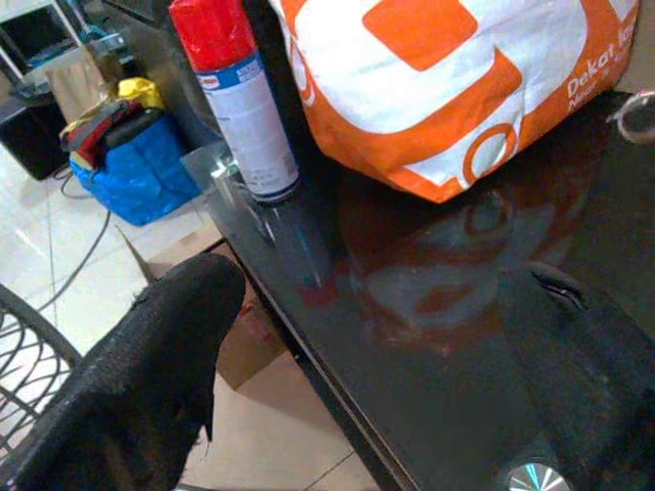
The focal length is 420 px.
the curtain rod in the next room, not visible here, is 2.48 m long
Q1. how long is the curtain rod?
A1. the curtain rod is 2.48 m long.

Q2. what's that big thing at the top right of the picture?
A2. an orange and white shopping bag

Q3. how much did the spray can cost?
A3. can't tell from the photo

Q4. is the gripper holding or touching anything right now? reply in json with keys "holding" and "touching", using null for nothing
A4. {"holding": null, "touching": null}

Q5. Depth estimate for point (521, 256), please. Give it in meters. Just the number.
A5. 0.306

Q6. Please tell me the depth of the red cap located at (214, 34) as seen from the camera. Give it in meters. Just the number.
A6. 0.326

